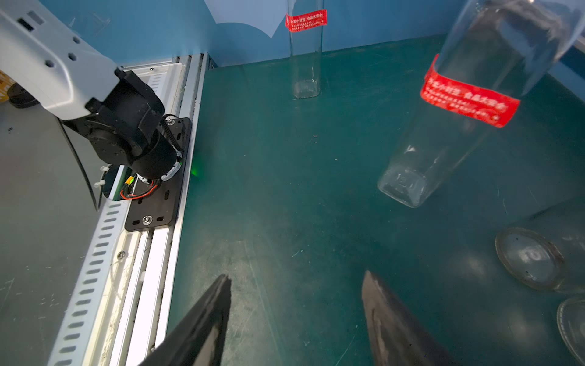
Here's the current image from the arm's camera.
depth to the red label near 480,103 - 14.0cm
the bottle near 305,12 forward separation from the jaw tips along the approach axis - 30.3cm
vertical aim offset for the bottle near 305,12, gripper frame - Up by 14.8cm
